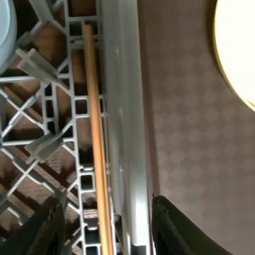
Along the tool axis, the thin wooden chopstick at [96, 127] sits beyond the tool tip by 10 centimeters.
